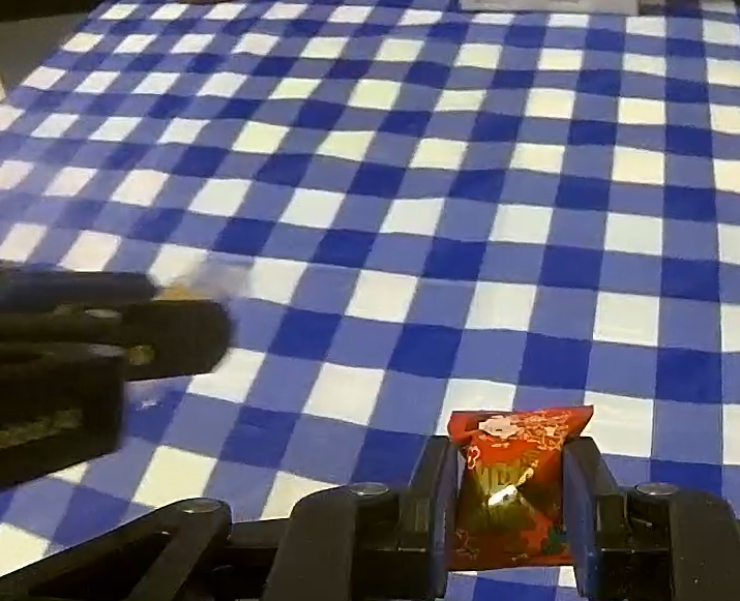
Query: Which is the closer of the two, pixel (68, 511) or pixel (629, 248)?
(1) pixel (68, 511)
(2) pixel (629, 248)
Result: 1
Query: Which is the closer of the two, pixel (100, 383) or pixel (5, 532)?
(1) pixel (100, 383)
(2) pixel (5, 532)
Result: 1
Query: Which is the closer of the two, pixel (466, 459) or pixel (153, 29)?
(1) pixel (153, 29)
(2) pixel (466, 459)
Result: 2
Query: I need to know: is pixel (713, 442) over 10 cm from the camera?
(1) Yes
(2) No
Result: 1
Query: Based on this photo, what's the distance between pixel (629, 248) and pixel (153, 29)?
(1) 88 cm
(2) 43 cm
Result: 2
